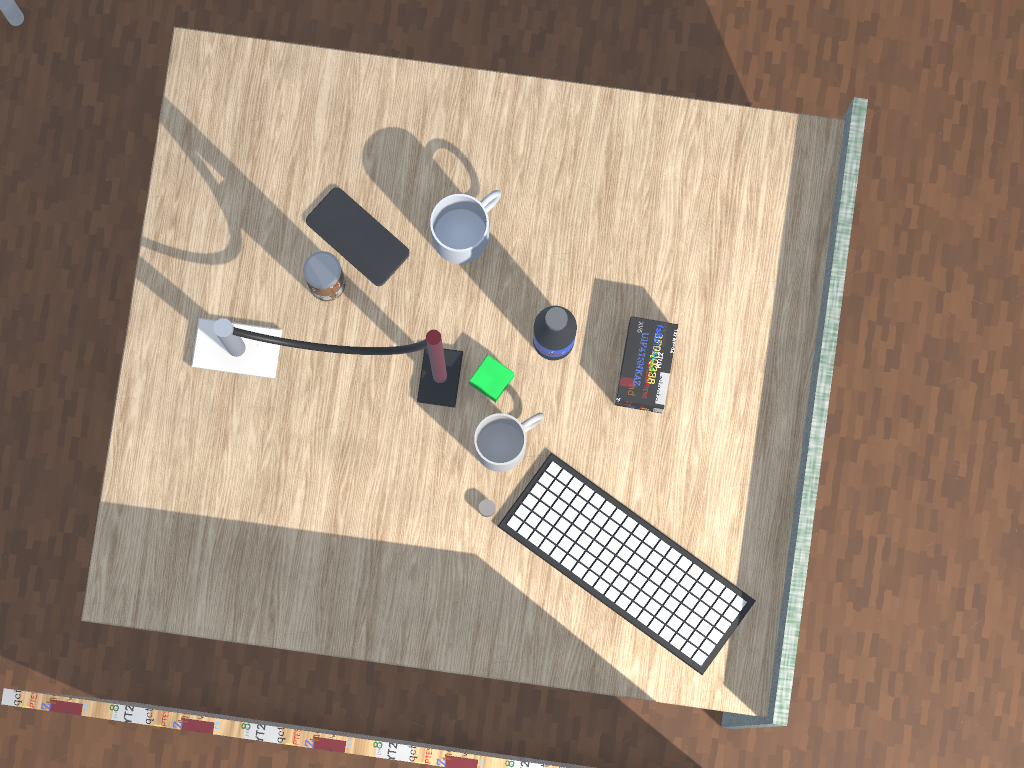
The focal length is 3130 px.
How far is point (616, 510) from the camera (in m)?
4.433
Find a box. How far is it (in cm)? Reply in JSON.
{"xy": [646, 364], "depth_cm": 440.1}
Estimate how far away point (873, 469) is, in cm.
536.7
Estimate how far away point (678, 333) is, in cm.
448.0
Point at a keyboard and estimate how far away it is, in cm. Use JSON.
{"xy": [626, 563], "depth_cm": 442.8}
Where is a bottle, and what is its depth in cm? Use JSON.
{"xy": [554, 332], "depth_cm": 428.4}
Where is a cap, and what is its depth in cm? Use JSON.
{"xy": [486, 508], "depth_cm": 442.4}
